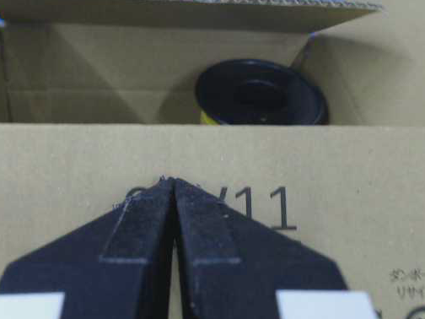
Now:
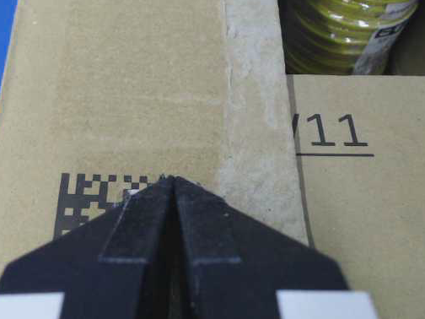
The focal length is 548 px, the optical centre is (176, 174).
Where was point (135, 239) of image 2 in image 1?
on the gripper
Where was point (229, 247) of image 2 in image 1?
on the gripper
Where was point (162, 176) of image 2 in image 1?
moved
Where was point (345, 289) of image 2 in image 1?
on the gripper
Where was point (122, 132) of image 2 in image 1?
hidden
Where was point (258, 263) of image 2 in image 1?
on the gripper
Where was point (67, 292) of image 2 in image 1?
on the gripper
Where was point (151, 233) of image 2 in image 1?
on the gripper
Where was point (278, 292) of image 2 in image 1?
on the gripper
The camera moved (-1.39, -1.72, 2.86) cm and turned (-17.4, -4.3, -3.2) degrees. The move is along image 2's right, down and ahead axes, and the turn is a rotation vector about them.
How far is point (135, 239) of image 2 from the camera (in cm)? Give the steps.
Match in image 1: it moves with the camera, so can't triangulate
Depth by eye ≈ 10.9 cm
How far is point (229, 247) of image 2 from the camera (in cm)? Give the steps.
Match in image 1: it moves with the camera, so can't triangulate
Depth by eye ≈ 10.4 cm
